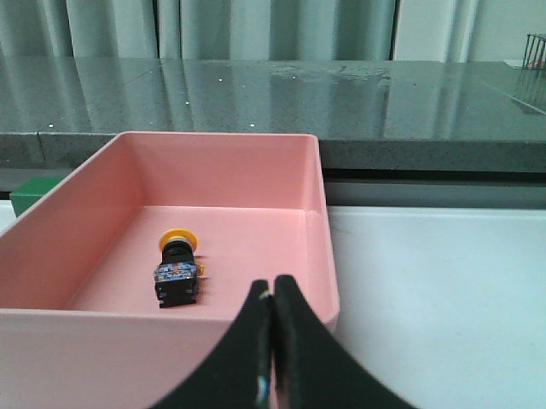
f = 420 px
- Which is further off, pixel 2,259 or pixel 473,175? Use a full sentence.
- When pixel 2,259 and pixel 473,175 are compared by camera distance, the farther is pixel 473,175.
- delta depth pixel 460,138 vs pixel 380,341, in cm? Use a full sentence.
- Along the optical axis, pixel 460,138 is offset behind pixel 380,341 by 16.8 centimetres.
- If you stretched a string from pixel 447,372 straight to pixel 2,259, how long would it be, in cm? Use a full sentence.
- A string stretched from pixel 447,372 to pixel 2,259 would measure 33.1 centimetres.
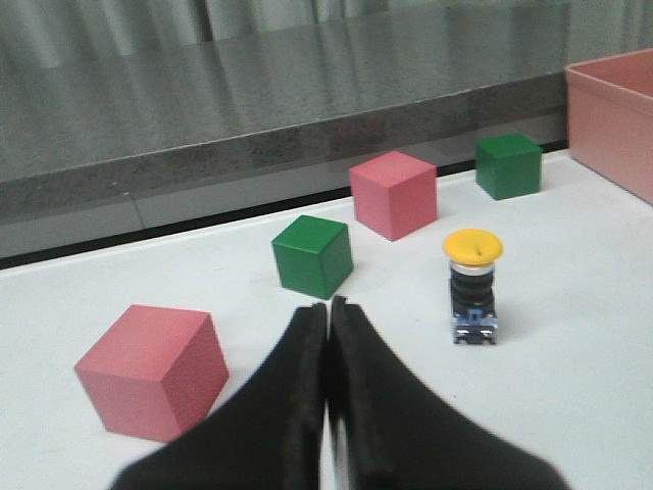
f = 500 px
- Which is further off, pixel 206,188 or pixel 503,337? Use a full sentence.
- When pixel 206,188 and pixel 503,337 are compared by camera distance, the farther is pixel 206,188.
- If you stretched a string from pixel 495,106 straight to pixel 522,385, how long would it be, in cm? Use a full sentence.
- A string stretched from pixel 495,106 to pixel 522,385 would measure 31.7 centimetres.
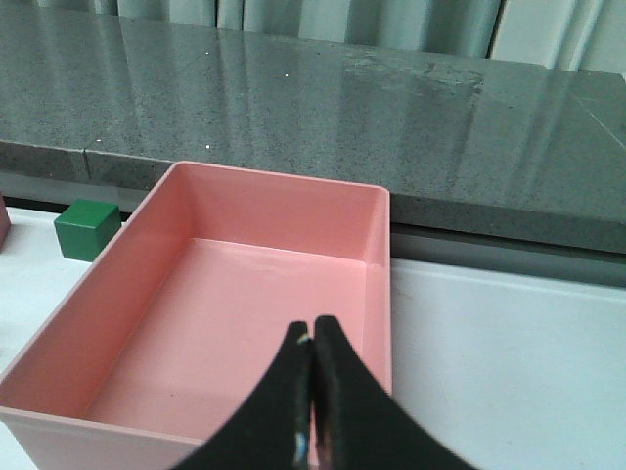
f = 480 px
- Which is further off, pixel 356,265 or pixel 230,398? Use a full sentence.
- When pixel 356,265 and pixel 230,398 are compared by camera distance, the farther is pixel 356,265.
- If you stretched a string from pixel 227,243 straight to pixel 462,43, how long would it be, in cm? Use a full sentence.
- A string stretched from pixel 227,243 to pixel 462,43 would measure 78.3 centimetres.
